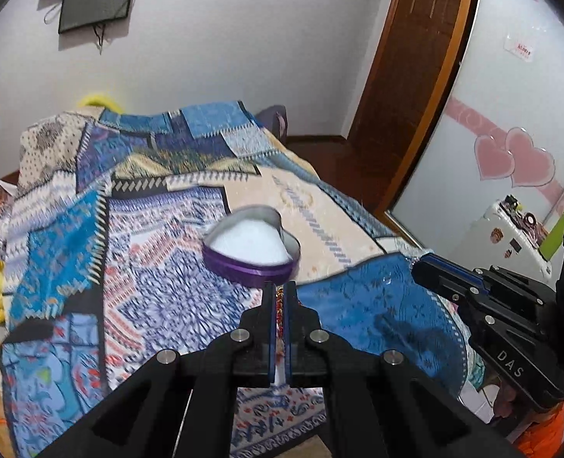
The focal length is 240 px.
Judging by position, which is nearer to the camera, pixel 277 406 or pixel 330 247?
pixel 277 406

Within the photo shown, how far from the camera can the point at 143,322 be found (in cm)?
17.8

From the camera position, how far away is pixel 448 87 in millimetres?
763

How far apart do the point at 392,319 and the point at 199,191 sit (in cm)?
29.2

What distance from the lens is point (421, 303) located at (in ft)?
0.767

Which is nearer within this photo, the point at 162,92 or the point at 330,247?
the point at 330,247

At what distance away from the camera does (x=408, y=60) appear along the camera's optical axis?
4.333 feet

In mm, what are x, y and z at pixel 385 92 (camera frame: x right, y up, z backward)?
(868, 1148, -1620)

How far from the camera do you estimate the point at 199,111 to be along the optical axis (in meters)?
0.691

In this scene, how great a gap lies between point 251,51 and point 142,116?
0.931m

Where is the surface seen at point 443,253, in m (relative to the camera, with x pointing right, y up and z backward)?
(0.857, -0.131, -1.049)

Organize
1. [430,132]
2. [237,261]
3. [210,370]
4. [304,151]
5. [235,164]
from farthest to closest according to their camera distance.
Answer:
[304,151]
[430,132]
[235,164]
[237,261]
[210,370]

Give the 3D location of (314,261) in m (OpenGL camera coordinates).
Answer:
(0.038, -0.038, -0.279)

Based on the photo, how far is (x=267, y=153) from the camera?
623mm

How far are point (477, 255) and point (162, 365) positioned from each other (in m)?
0.967

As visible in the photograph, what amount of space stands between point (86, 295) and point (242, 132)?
0.625 meters

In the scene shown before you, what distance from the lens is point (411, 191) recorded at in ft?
3.761

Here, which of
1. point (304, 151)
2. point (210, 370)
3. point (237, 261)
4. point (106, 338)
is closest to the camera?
point (210, 370)

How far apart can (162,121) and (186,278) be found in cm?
68.5

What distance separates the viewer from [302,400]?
15.5 centimetres

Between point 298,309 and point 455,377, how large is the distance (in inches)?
9.64

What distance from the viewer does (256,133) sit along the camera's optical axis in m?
0.679

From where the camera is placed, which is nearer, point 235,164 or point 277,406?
point 277,406
